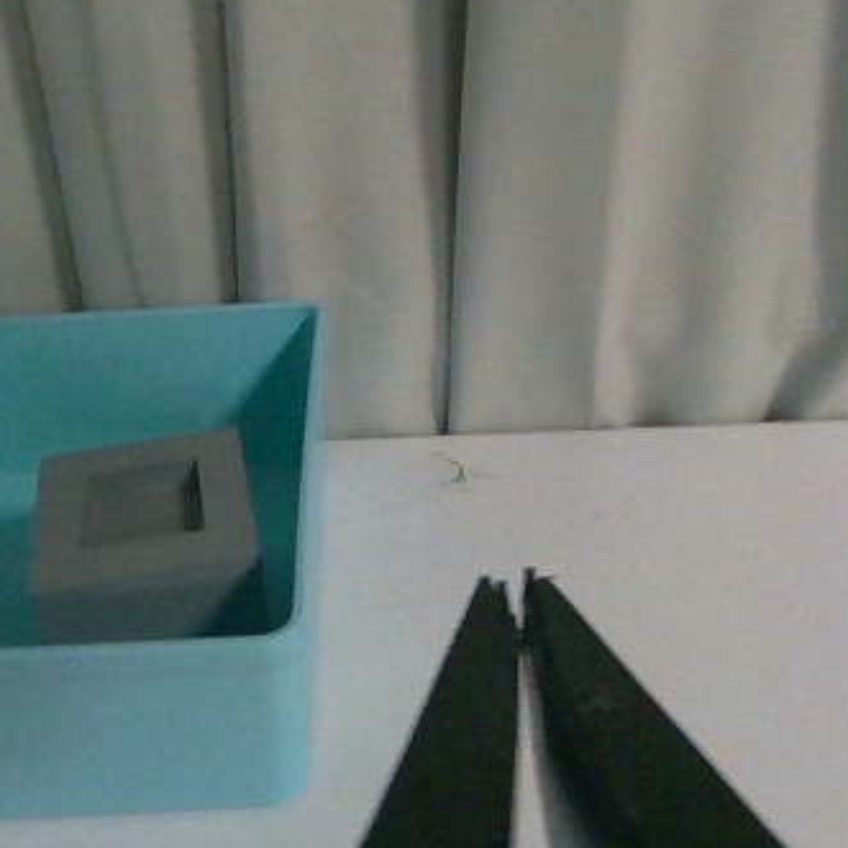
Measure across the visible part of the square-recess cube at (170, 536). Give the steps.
Real size ≈ 8.8 cm
Endpoints: (35, 548), (255, 529)
Size in pixels = √((255 - 35)² + (548 - 529)²) = 221 px
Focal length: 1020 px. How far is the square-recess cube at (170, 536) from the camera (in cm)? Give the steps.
Distance from the camera = focal length · real size / size in pixels = 1020 · 8.8 / 221 = 40.6 cm
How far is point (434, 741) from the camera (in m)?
0.076
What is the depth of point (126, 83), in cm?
47.0
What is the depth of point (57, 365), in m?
0.554
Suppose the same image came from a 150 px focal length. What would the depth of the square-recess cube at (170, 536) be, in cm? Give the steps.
Distance from the camera = focal length · real size / size in pixels = 150 · 8.8 / 221 = 6.0 cm
